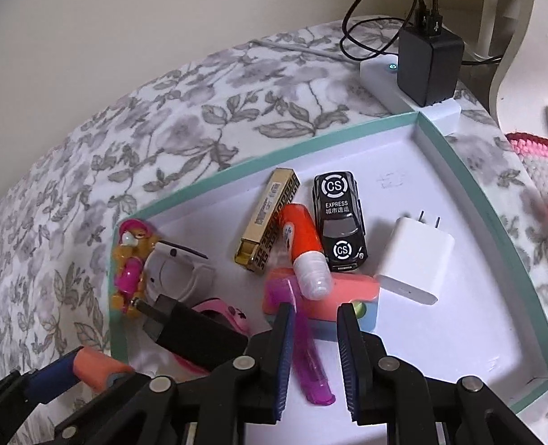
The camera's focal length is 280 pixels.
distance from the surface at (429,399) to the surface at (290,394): 119 mm
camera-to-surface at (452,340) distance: 135 mm
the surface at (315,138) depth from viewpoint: 204 mm
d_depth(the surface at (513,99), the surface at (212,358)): 50 mm
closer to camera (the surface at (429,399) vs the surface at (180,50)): The surface at (429,399)
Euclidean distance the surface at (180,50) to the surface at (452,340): 546 mm
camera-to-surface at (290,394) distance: 150 mm
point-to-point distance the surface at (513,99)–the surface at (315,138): 229 mm
